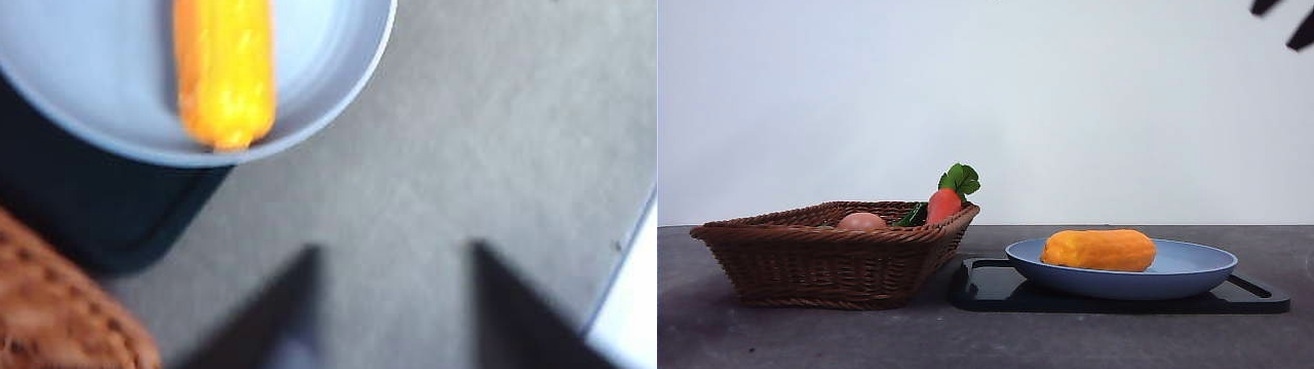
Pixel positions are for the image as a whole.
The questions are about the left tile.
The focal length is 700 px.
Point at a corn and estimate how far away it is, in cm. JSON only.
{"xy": [221, 6], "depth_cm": 32.6}
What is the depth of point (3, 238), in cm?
26.4
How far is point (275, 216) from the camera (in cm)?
35.9
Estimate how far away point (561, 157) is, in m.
0.43
